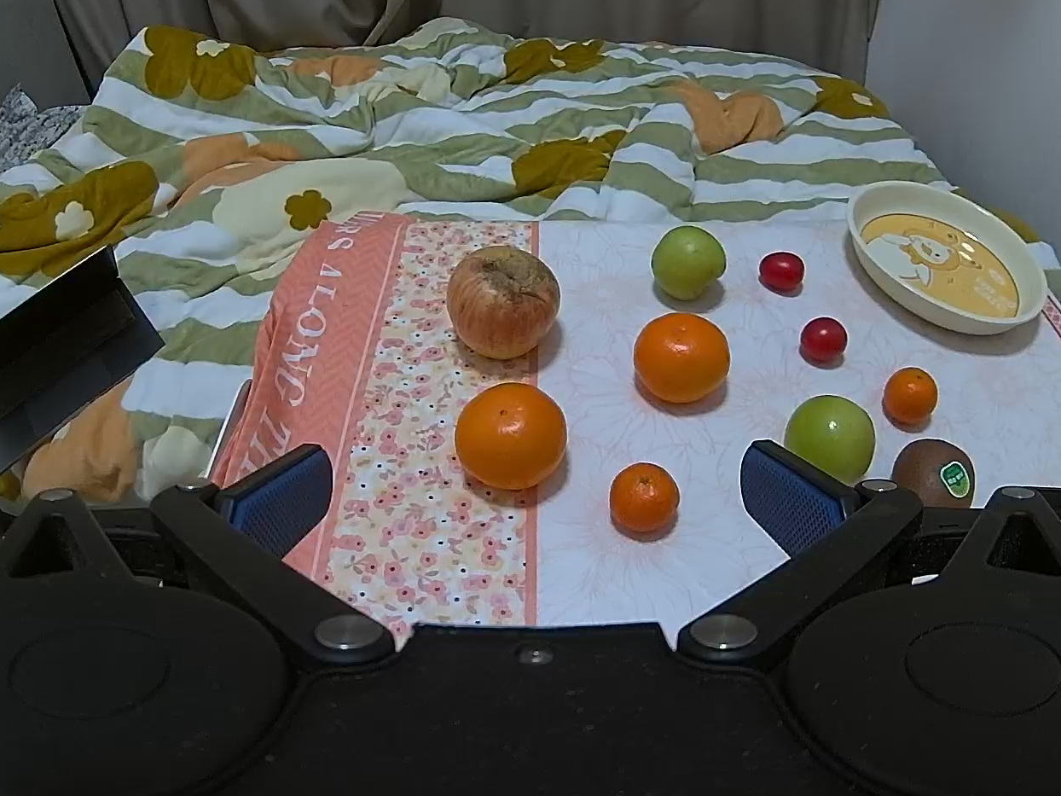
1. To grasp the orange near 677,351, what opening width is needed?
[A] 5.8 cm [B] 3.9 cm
[A] 5.8 cm
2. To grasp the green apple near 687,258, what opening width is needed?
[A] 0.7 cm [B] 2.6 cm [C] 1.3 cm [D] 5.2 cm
[D] 5.2 cm
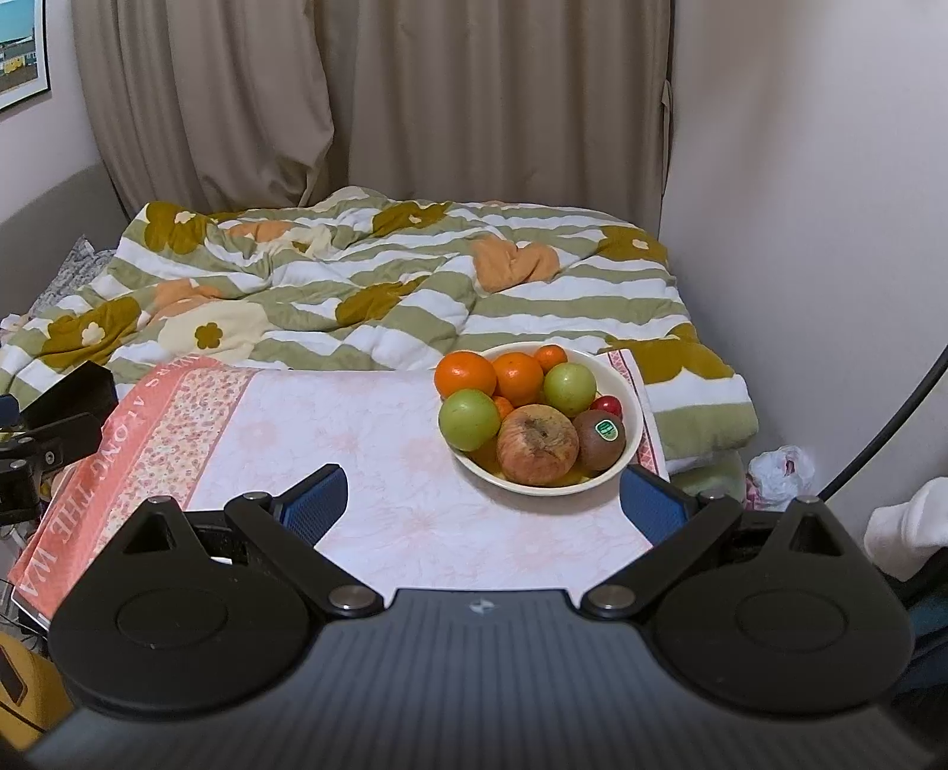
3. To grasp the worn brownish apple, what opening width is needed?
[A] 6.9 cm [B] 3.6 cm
[A] 6.9 cm
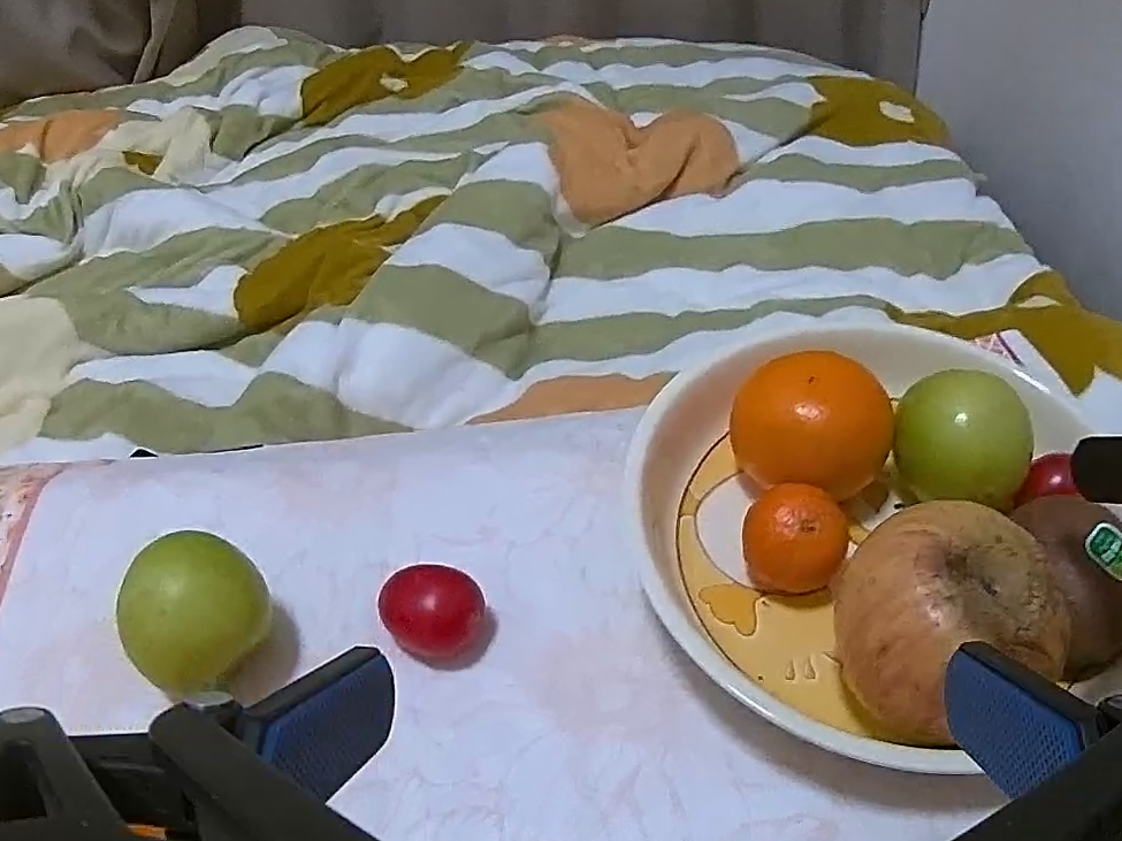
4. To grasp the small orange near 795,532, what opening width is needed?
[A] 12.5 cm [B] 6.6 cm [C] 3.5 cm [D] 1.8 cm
[C] 3.5 cm
